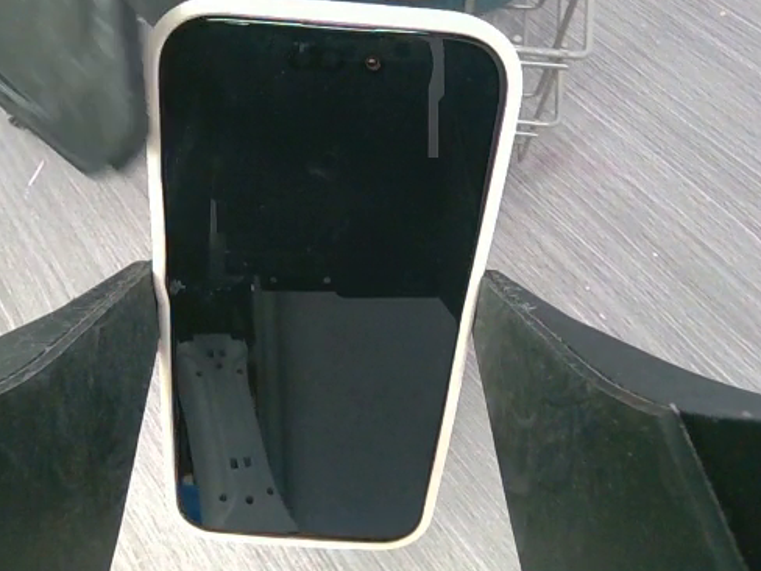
(1) How much jaw opening does the phone at column 329, row 144 require?
[A] 13.8cm [B] 7.3cm [C] 26.1cm
Solution: B
